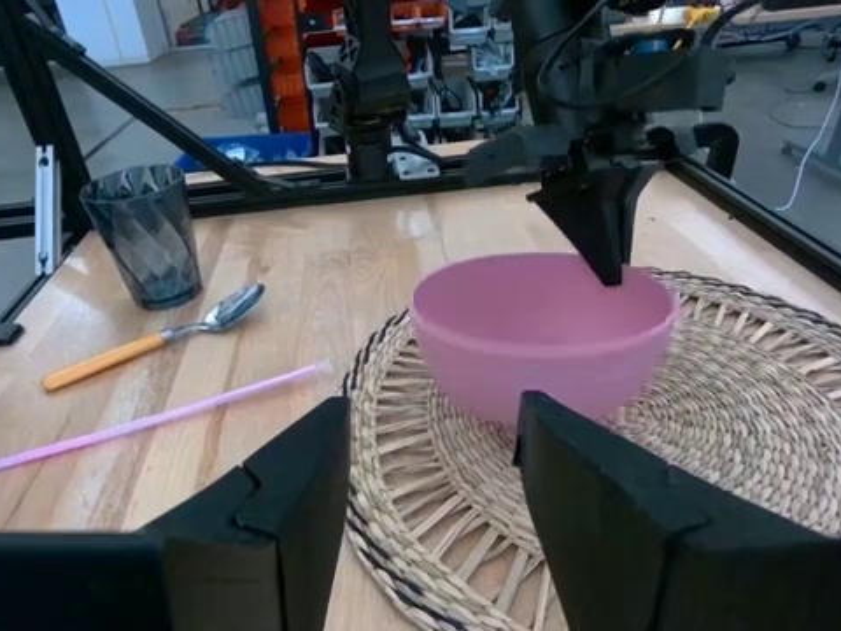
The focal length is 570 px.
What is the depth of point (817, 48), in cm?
423.5
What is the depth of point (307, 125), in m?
2.495
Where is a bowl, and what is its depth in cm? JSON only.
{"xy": [524, 326], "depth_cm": 39.0}
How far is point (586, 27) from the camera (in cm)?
33.5
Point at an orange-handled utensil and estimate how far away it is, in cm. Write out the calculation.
Pixel: (233, 307)
Opposite edges: (49, 390), (260, 297)
Size in pixels = sqrt((260 - 49)^2 + (390 - 297)^2) = 231 px
Real size: about 18.2 cm
Distance from the camera = focal length * real size / size in pixels = 570 * 18.2 / 231 = 44.9 cm
